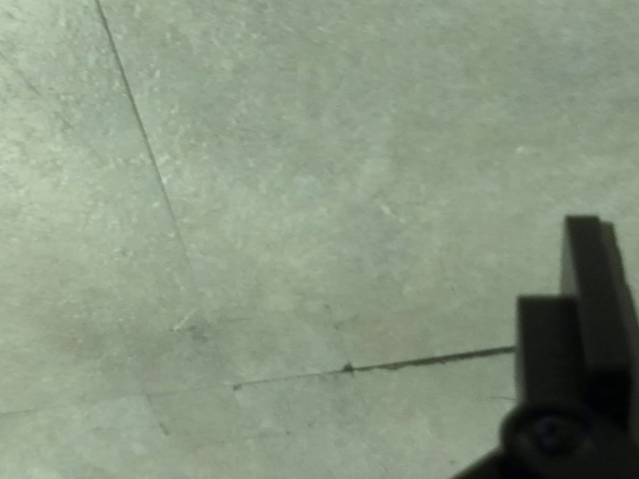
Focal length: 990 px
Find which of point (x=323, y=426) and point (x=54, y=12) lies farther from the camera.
Point (x=323, y=426).
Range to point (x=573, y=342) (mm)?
123 millimetres.
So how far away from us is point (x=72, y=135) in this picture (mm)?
301 millimetres.
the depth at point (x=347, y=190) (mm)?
300 millimetres.
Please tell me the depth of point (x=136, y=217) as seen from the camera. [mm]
314 millimetres.
